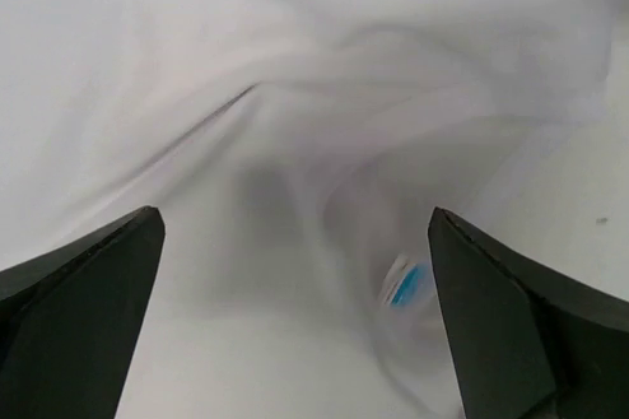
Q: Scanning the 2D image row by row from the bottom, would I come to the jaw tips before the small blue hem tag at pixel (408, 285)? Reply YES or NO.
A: NO
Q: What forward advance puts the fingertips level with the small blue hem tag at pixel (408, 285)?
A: 0.4 in
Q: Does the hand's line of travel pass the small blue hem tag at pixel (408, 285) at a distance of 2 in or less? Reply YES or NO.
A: NO
